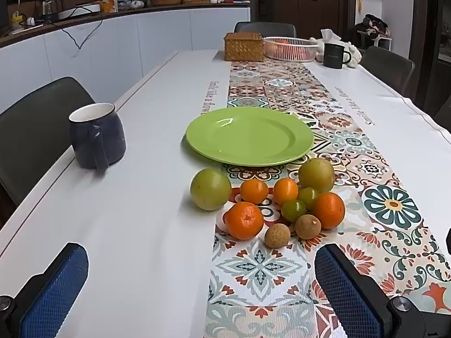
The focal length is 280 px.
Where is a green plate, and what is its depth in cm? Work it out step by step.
Position in the image: (243, 136)
Edge pixels: (186, 136), (313, 136)
Size in pixels = 313 − 186 = 127 px
Actual size ≈ 21.4 cm
Depth = focal length × actual size / size in pixels = 280 × 21.4 / 127 = 47.2 cm
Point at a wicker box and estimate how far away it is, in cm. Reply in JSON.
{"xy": [240, 45], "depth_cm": 99.7}
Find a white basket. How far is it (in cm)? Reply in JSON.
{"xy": [277, 48], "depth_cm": 103.2}
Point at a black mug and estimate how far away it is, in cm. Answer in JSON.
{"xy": [335, 52], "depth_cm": 92.9}
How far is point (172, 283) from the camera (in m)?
0.25
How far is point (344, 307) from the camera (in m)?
0.08
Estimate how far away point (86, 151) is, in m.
0.39
